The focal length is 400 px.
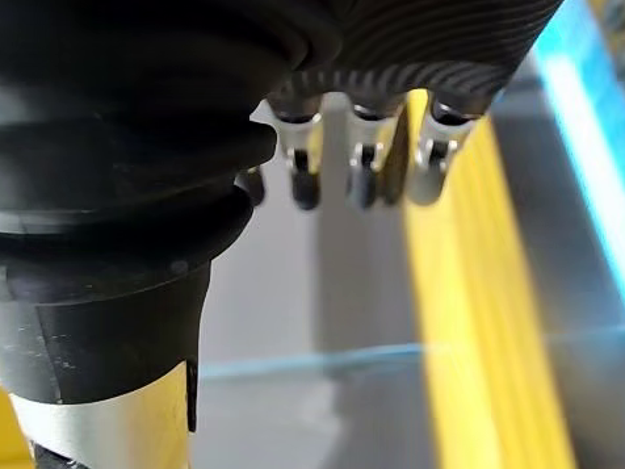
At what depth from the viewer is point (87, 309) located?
65 millimetres

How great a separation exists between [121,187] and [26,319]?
0.030 meters

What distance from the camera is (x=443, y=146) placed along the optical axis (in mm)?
136

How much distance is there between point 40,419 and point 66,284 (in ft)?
0.125

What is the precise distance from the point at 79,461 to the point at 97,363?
0.091 feet

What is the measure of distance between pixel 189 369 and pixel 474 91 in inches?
3.63

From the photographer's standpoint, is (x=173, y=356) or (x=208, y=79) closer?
(x=208, y=79)

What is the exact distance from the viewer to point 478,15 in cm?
7.2

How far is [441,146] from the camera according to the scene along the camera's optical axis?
136 millimetres

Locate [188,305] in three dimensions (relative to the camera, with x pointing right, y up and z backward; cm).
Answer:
(-2.4, -1.4, -7.8)

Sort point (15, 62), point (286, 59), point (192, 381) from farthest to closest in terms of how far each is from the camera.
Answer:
point (192, 381) → point (286, 59) → point (15, 62)

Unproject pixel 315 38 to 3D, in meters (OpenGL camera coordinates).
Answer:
(0.001, 0.031, -0.064)

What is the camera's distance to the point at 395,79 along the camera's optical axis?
0.294ft

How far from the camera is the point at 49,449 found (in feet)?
0.261

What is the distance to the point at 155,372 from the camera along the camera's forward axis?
0.264 ft

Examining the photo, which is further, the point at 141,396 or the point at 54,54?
the point at 141,396

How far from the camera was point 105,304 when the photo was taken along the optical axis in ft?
0.214

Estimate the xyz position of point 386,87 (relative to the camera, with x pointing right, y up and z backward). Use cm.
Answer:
(1.7, 3.3, -9.2)

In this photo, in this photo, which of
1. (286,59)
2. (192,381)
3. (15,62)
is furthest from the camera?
(192,381)

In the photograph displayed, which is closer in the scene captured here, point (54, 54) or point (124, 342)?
point (54, 54)

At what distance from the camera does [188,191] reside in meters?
0.067

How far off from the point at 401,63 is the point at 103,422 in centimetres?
9.5

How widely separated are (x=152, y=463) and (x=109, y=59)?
0.281 feet
